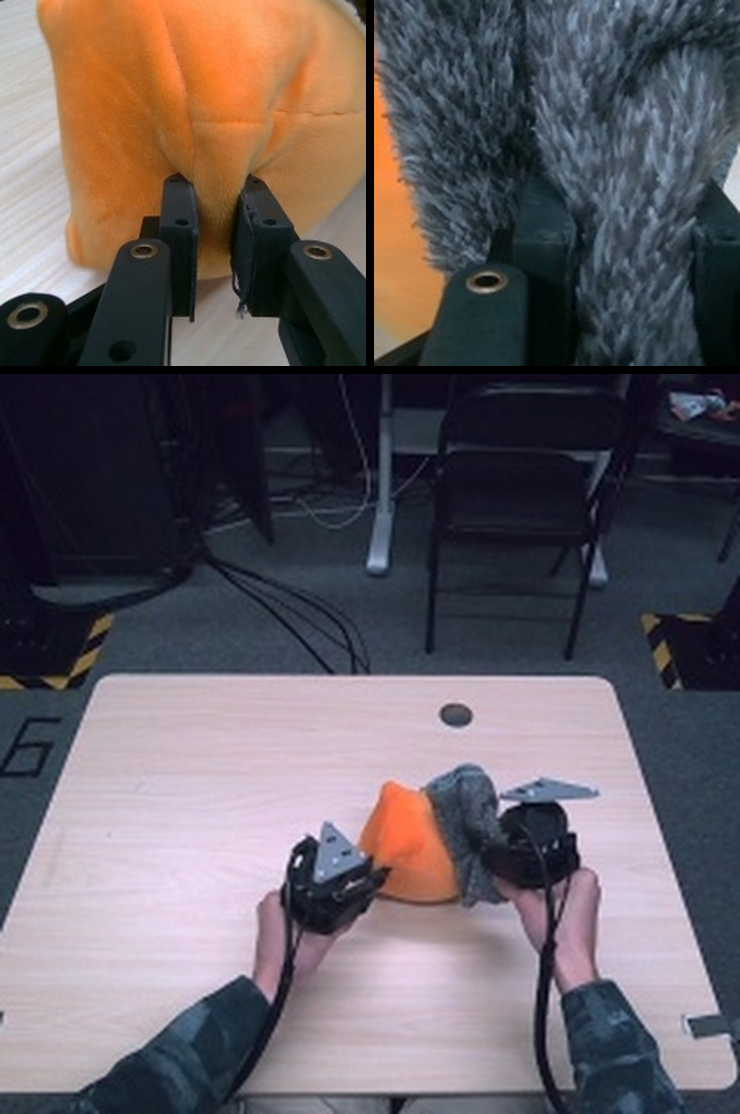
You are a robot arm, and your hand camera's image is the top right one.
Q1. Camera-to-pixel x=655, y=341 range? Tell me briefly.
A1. From where the picture was taken, pixel x=655, y=341 is about 0.072 m away.

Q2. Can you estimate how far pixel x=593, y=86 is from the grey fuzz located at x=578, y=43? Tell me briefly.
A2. Between the grey fuzz located at x=578, y=43 and pixel x=593, y=86, the distance is 0.007 m.

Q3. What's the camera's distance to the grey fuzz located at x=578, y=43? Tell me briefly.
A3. The grey fuzz located at x=578, y=43 is at a depth of 0.074 m.

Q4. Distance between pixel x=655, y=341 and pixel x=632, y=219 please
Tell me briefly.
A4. The Euclidean distance from pixel x=655, y=341 to pixel x=632, y=219 measures 0.018 m.

